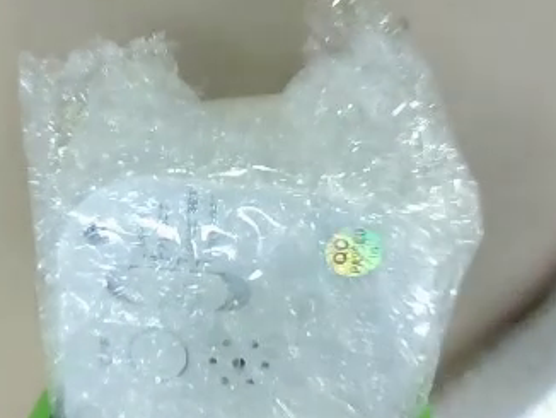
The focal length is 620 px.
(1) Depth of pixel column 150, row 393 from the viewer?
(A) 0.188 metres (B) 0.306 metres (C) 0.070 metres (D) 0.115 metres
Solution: D
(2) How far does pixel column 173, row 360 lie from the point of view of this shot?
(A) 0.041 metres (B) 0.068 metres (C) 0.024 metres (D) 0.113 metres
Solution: D
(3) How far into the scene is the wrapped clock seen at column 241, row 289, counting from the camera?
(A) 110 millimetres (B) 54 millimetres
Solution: A
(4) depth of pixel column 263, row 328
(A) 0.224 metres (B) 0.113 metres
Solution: B
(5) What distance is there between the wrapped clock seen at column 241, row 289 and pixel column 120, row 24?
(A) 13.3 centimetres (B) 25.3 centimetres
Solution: A
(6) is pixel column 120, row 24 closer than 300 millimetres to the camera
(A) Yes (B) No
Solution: A
